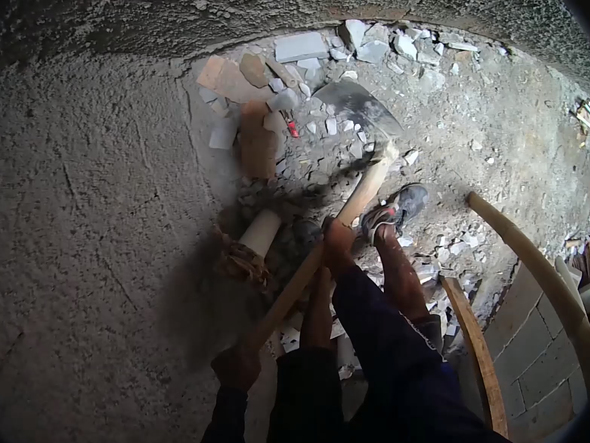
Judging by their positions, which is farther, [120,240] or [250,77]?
[250,77]

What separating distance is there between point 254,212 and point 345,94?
20.49 inches

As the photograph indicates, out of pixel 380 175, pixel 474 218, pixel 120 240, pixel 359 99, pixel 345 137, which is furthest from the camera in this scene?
pixel 474 218

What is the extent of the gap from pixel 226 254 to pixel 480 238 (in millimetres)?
950

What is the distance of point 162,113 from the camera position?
0.464 m

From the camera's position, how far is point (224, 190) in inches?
30.54

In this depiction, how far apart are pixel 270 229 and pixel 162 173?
0.364 metres

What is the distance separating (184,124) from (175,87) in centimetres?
11.9

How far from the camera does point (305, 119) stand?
0.588 m

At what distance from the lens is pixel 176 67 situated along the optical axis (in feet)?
1.602

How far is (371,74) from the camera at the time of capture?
1.769 ft

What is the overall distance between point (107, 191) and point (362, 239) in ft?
2.657

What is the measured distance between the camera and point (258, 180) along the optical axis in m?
0.813

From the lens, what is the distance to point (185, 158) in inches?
22.38

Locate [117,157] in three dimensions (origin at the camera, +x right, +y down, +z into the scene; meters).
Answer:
(-0.335, -0.122, 0.335)

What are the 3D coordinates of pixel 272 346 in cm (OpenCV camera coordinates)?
(-11.6, 69.6, 115.8)

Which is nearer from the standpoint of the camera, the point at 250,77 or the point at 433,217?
the point at 250,77

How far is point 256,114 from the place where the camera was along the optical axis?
60.6 cm

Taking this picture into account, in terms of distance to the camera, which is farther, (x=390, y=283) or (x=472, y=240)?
(x=472, y=240)

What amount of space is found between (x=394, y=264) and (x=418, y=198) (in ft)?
0.833

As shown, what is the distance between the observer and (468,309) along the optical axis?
2.200 feet

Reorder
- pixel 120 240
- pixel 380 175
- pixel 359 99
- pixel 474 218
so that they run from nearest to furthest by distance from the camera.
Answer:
1. pixel 120 240
2. pixel 359 99
3. pixel 380 175
4. pixel 474 218

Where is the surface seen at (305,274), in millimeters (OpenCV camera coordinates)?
(21, 107, 461)
